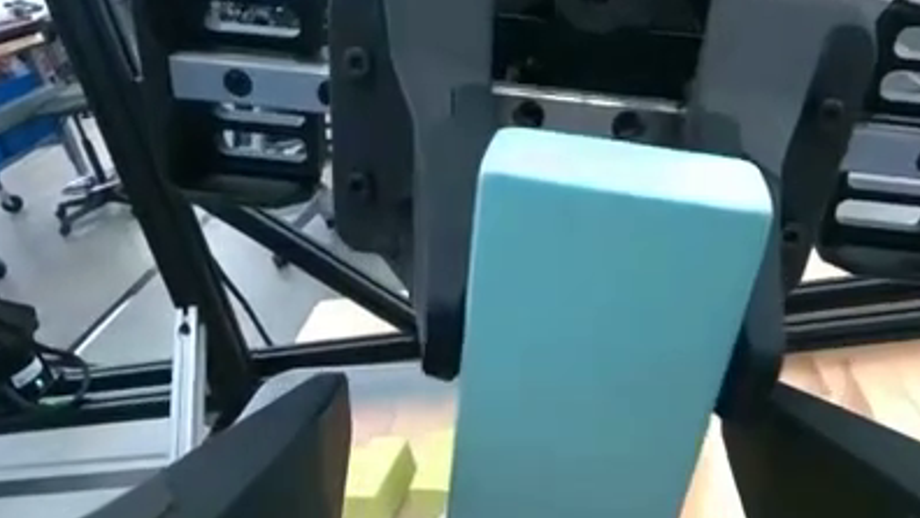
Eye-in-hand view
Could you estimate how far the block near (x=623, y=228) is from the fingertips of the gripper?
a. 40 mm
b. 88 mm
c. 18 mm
a. 40 mm
